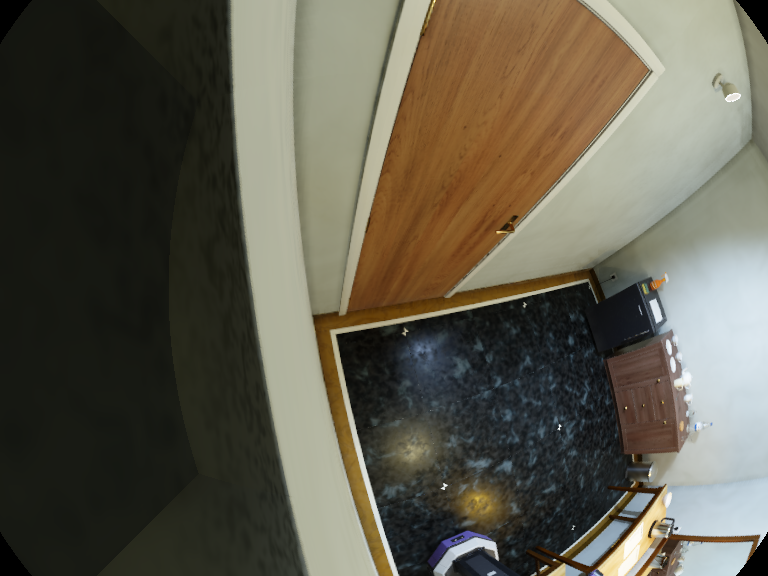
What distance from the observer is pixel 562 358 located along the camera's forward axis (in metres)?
2.165

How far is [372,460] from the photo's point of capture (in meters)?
1.569

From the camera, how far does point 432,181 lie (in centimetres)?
85.2

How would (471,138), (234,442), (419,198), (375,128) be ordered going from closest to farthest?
(234,442) → (375,128) → (471,138) → (419,198)

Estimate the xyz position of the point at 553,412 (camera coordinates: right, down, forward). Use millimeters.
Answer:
(1501, 1103, 1933)

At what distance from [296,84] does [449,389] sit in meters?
1.955

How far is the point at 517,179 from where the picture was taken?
3.000 ft

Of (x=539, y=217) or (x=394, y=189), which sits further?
(x=539, y=217)

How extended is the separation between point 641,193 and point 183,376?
219.5 centimetres

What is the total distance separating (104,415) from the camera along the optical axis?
6.3cm

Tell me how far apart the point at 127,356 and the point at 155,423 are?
4.2cm

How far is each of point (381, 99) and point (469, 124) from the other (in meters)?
0.275

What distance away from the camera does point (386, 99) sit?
1.696ft

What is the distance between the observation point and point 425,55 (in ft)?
1.418

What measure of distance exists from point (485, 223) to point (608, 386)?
259.7cm

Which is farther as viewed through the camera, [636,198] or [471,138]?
[636,198]

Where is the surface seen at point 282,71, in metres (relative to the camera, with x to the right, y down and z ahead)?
(-0.032, -0.068, 0.063)

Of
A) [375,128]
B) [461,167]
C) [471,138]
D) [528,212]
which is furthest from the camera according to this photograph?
[528,212]

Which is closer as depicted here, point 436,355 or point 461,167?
point 461,167

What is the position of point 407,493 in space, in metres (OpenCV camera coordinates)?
(0.161, 1.405, 1.506)

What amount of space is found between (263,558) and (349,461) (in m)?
1.646

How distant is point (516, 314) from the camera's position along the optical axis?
2.242 metres

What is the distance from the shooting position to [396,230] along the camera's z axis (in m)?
1.094
